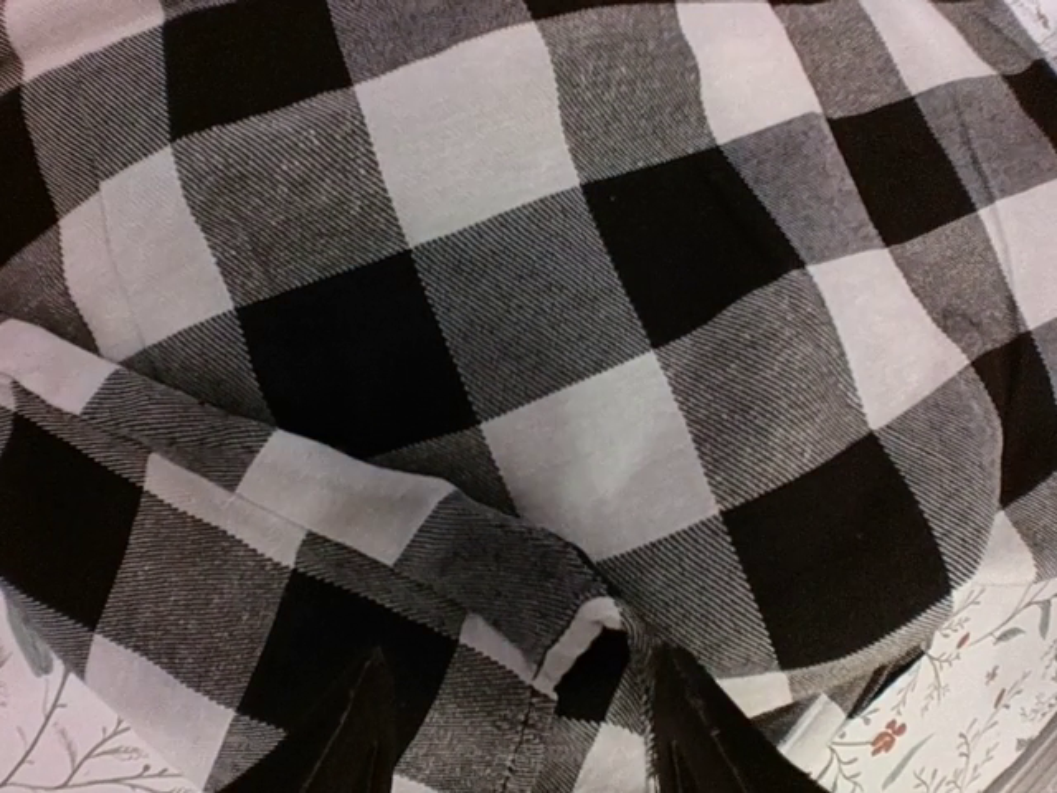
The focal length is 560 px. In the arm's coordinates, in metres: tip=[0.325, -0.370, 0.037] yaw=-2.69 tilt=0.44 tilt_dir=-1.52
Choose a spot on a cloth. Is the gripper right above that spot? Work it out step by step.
Cloth: pixel (507, 342)
Spot straight below the gripper: (515, 645)
Error right in the picture ~ 0.001 m
Error up in the picture ~ 0.061 m
Picture right, in the arm's axes = (cos(yaw), sin(yaw)) = (cos(-2.69), sin(-2.69)) = (-0.900, -0.436)
Picture up, in the arm's axes = (-sin(yaw), cos(yaw)) = (0.436, -0.900)
Move = error right * picture right + error up * picture up = 0.001 * (-0.900, -0.436) + 0.061 * (0.436, -0.900) = (0.026, -0.055) m
Target = tip + move = (0.325, -0.370) + (0.026, -0.055) = (0.351, -0.425) m
Length of the move = sqrt(0.026**2 + (-0.055)**2) = 0.061 m
Lined up (within 0.02 m)? 0.061 >= 0.02, so no
